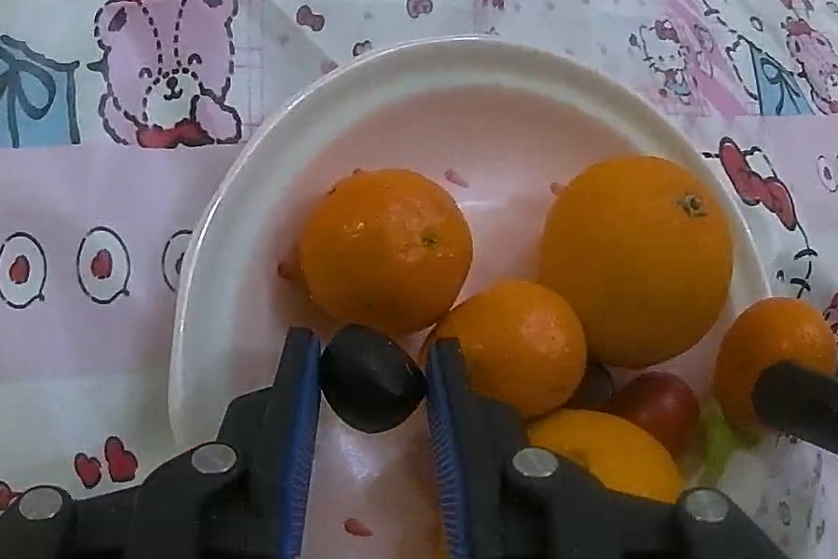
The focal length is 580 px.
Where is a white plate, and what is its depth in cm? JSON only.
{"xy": [236, 207], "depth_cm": 13.7}
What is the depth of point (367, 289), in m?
0.133
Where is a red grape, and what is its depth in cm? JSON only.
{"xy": [655, 402], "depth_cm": 15.0}
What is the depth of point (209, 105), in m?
0.154
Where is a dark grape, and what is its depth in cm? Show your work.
Position in the image: (371, 379)
Endpoints: (329, 341), (406, 419)
Apparent size = √((406 − 329)² + (419 − 341)²) = 110 px
Real size ≈ 2.3 cm
Distance from the camera = focal length × real size / apparent size = 580 × 2.3 / 110 = 12.1 cm
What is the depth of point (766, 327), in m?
0.137
